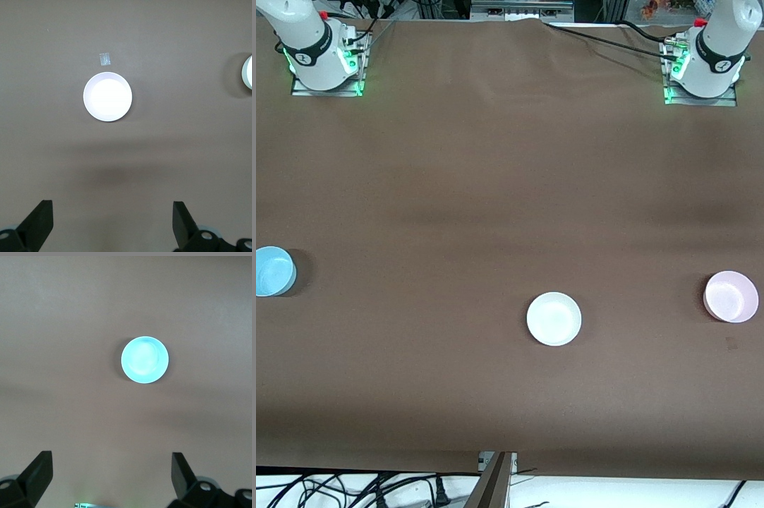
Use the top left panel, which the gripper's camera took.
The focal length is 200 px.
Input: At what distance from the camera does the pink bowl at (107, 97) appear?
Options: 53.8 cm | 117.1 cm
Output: 53.8 cm
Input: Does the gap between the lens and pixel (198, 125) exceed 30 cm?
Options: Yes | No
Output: Yes
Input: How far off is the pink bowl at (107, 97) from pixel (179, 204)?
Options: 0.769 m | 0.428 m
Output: 0.428 m
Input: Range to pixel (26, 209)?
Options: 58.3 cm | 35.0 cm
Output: 58.3 cm
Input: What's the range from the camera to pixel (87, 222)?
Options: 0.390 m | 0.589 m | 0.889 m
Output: 0.589 m
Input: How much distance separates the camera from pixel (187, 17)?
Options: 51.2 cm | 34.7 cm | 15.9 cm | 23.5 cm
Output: 51.2 cm
